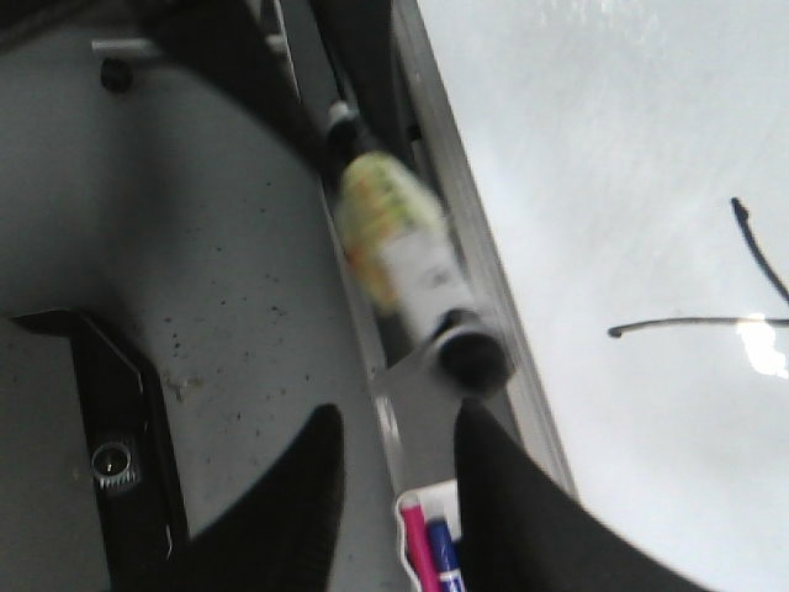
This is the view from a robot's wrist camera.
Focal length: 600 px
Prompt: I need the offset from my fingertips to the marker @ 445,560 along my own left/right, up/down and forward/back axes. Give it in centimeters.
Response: right: 3.3; down: 24.0; forward: 21.1

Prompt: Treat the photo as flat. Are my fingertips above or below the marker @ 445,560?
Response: above

